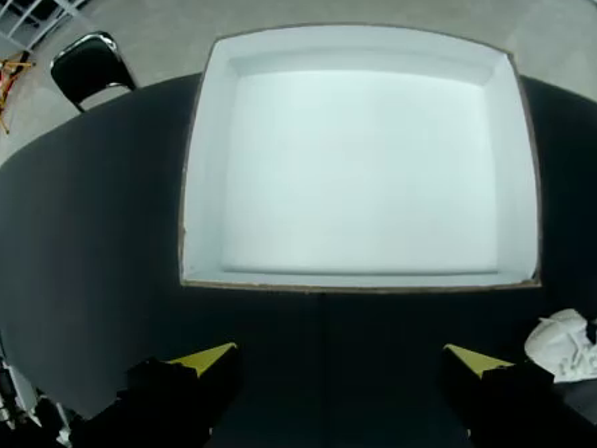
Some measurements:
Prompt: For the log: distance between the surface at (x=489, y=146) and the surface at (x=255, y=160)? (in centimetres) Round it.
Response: 33 centimetres

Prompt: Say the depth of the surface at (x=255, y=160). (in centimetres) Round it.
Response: 37 centimetres

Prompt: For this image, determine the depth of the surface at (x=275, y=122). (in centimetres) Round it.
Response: 37 centimetres

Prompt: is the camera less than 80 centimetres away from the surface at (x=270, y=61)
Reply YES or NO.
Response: YES

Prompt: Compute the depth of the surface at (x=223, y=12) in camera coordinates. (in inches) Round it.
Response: 48 inches

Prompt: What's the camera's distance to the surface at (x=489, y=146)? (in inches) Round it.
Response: 13 inches

